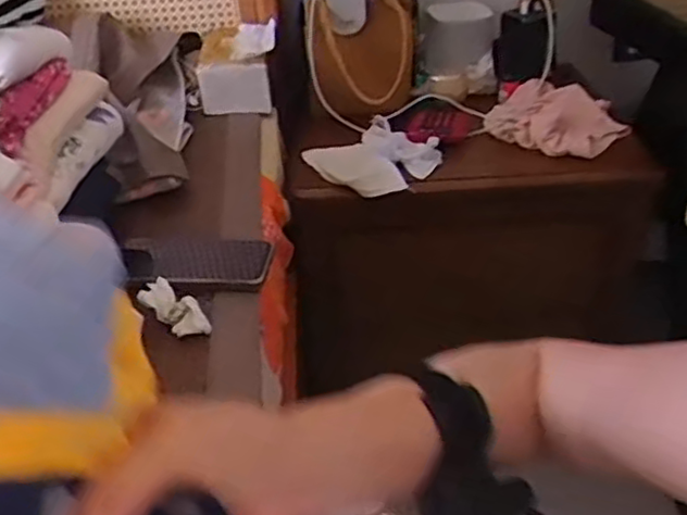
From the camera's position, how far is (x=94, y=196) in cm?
80.7

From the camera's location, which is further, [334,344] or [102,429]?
[334,344]

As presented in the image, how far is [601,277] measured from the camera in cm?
95.5

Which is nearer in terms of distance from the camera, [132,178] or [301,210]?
[132,178]

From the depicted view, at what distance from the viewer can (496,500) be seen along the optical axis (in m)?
0.38

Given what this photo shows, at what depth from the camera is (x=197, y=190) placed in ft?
3.29

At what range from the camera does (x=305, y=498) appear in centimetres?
31.3

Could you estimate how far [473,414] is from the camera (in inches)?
15.01

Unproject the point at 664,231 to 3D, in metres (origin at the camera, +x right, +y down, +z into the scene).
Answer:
(0.415, -0.033, 0.925)

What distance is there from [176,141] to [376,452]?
2.270 feet

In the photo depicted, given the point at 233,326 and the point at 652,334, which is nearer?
the point at 233,326

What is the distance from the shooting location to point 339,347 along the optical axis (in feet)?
3.44

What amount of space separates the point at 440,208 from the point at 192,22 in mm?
483

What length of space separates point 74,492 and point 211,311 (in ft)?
1.28

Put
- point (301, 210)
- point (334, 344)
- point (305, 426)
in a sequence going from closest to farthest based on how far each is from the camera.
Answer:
point (305, 426)
point (301, 210)
point (334, 344)

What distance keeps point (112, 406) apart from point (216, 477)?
5.3 cm

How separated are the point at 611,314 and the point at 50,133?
2.380 ft

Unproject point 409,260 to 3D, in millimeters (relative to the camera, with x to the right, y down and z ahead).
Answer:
(89, 4, 972)

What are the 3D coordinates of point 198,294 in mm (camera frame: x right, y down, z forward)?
(-136, 35, 672)

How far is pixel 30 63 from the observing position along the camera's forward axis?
64.0cm

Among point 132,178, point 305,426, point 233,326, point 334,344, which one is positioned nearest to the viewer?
point 305,426

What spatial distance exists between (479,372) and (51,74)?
1.635 feet

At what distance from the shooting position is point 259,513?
297 millimetres
